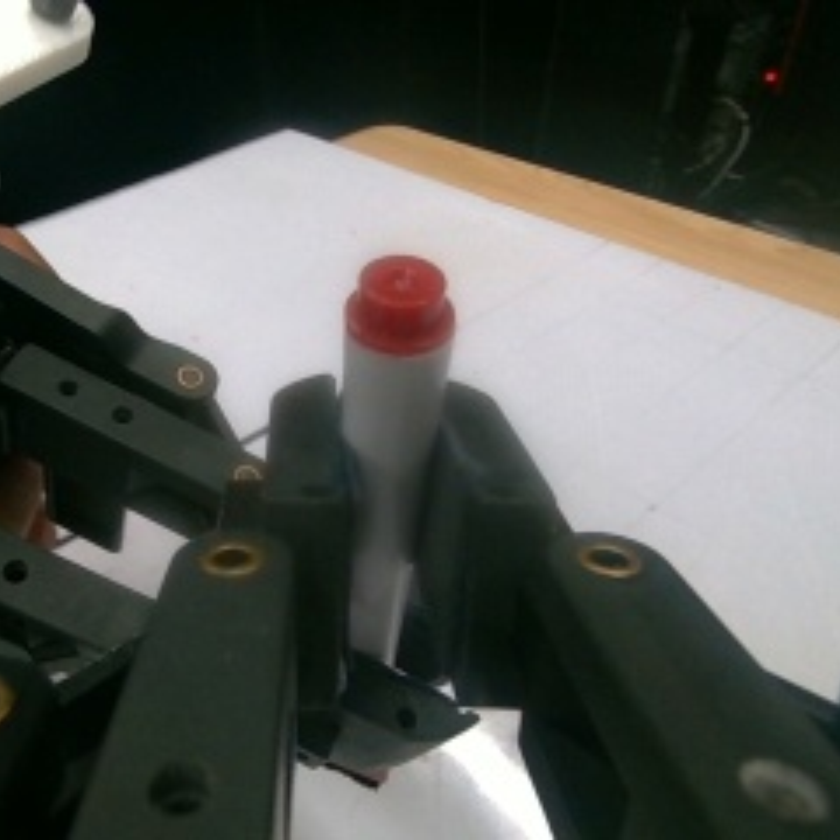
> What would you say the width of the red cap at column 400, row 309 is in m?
0.013 m
